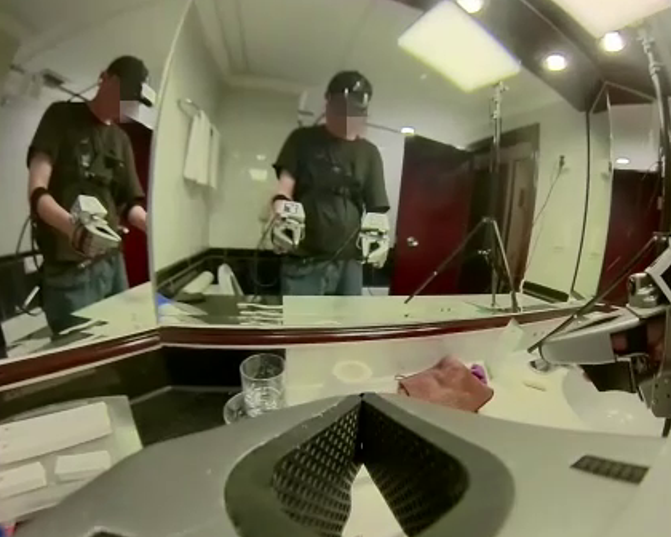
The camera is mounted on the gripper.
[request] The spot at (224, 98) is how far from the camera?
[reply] 1486 millimeters
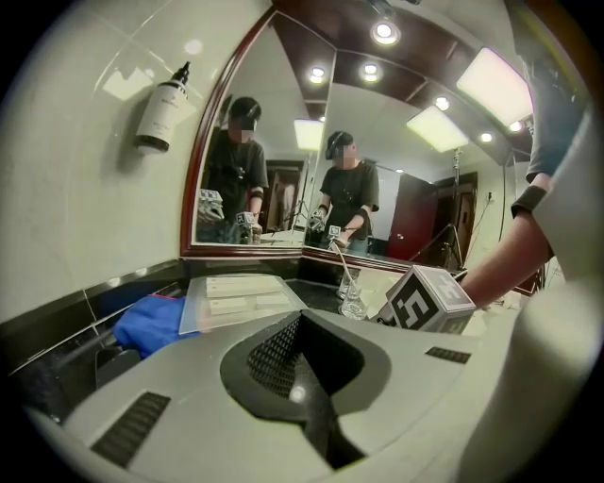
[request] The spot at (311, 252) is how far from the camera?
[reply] 520 millimeters
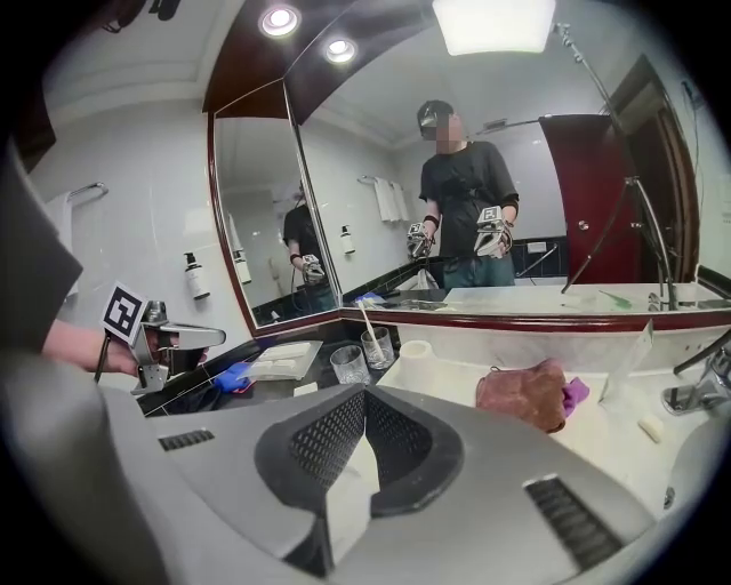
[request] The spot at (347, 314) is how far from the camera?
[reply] 583 millimeters
